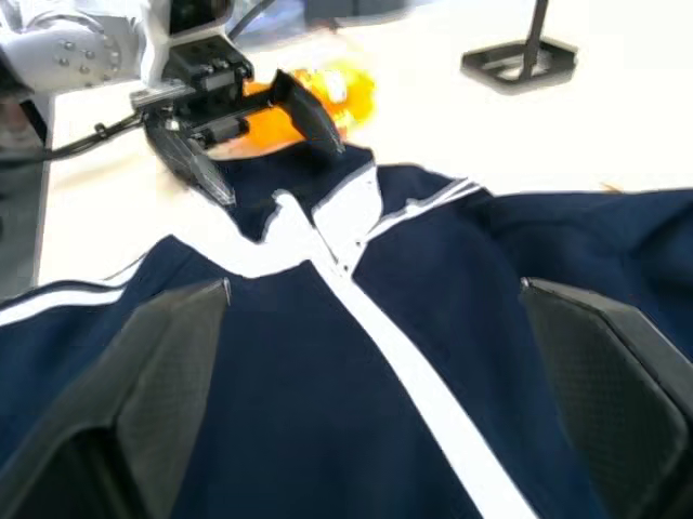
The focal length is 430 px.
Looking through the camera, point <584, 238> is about 0.20 m away.
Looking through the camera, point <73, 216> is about 0.31 m away.
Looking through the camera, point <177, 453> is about 0.07 m away.
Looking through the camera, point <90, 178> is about 0.35 m away.
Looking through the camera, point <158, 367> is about 0.07 m away.
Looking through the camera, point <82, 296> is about 0.22 m away.
